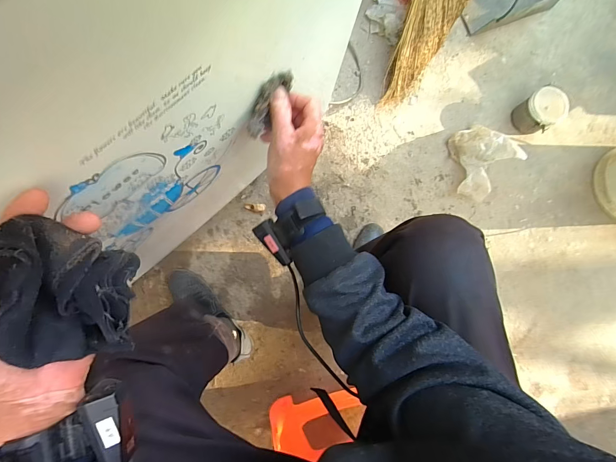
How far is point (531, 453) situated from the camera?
0.20 meters

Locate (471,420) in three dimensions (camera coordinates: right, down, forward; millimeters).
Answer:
(126, 146, 253)

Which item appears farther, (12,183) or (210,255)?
(210,255)

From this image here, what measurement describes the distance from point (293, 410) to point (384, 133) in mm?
771

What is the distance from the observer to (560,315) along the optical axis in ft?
3.19

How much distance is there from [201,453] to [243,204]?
0.62 metres

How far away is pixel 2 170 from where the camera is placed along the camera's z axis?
9.07 inches

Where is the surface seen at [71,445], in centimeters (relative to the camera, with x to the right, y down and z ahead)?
(-19.3, 17.5, 26.3)

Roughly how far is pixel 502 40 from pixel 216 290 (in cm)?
112.9

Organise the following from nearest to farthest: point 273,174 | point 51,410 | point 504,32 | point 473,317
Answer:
point 51,410 < point 473,317 < point 273,174 < point 504,32

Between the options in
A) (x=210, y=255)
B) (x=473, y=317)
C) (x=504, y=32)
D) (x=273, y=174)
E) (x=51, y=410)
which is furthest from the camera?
(x=504, y=32)

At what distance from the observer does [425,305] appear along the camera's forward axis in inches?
14.10

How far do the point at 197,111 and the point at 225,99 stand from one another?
40mm

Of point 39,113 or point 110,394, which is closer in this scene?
point 39,113

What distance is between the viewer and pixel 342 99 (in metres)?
0.94

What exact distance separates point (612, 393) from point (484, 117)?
2.842 feet

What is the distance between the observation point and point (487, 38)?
995 mm

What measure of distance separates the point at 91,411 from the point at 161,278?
2.057 ft

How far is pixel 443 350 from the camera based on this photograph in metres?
0.32

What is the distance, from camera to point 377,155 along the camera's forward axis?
0.93 m

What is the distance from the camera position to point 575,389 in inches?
35.61

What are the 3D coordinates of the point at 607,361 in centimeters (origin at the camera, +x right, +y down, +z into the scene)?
(88.3, 38.3, 97.1)
